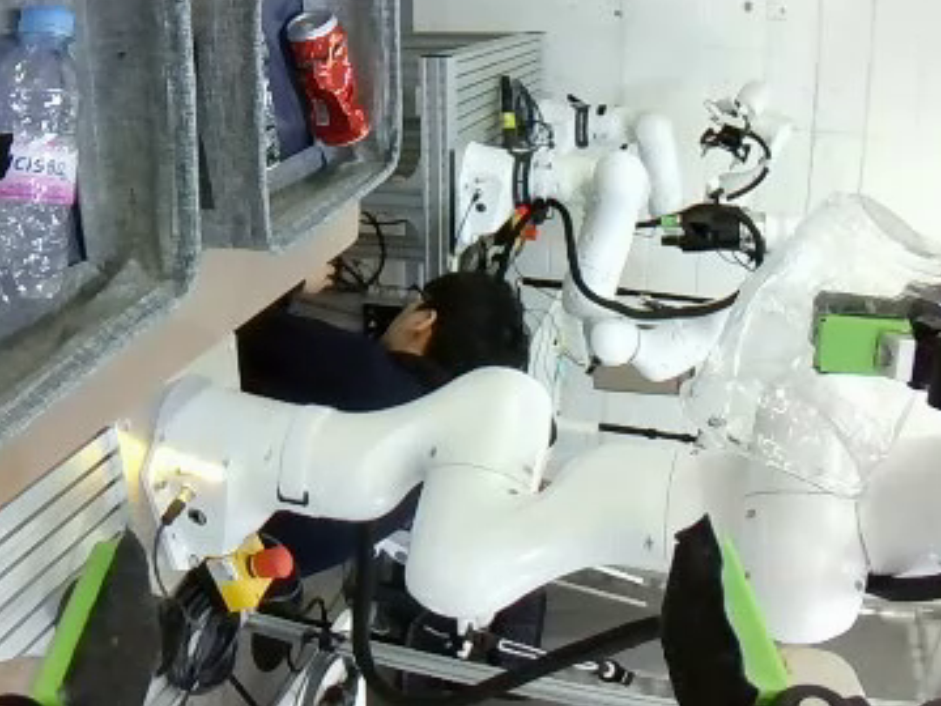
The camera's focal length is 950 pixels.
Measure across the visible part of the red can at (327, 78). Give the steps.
Physical size ≈ 13.2 cm
Endpoints: (309, 14), (346, 145)
Size in the image = √((346 - 309)² + (145 - 14)²) = 136 px
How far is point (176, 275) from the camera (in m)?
0.622
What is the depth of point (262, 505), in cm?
96.6
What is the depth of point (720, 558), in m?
0.127
